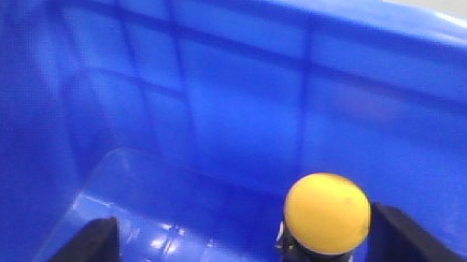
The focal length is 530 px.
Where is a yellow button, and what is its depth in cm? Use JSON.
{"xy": [326, 205], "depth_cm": 23.7}
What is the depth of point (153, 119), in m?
0.311
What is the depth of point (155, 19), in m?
0.241
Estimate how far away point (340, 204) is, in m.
0.236
